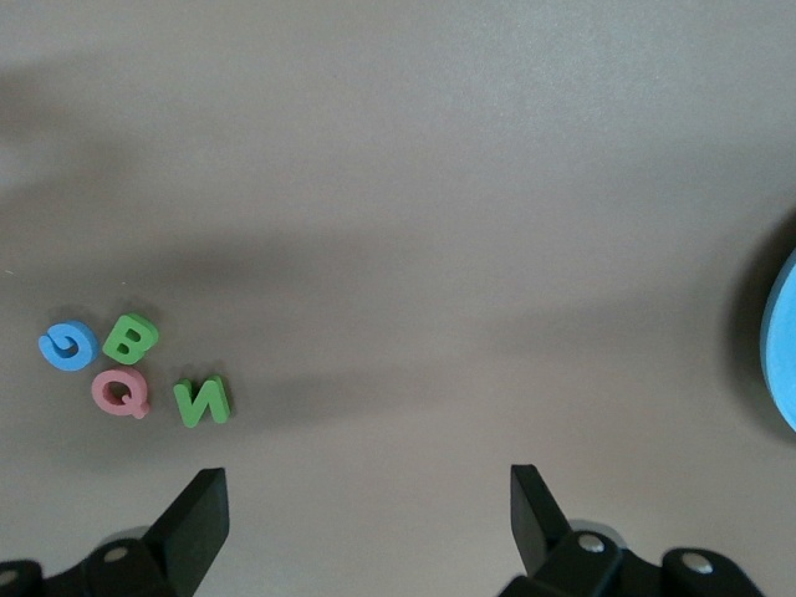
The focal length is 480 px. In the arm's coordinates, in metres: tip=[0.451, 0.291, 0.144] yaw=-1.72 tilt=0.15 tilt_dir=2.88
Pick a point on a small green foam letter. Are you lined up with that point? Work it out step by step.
Small green foam letter: pixel (212, 397)
Spot straight below the gripper: (385, 332)
Gap right in the image ≈ -0.112 m
Gap up in the image ≈ -0.040 m
Image right, in the arm's axes = (cos(yaw), sin(yaw)) = (cos(-1.72), sin(-1.72)) = (-0.149, -0.989)
Image up, in the arm's axes = (-sin(yaw), cos(yaw)) = (0.989, -0.149)
Move = gap right × image right + gap up × image up = -0.112 × (-0.149, -0.989) + (-0.040) × (0.989, -0.149) = (-0.023, 0.117) m
New position = tip + move = (0.451, 0.291) + (-0.023, 0.117) = (0.428, 0.408) m
Length of the move = √((-0.023)² + 0.117²) = 0.119 m
Lined up (within 0.02 m)? 0.119 ≥ 0.02, so no
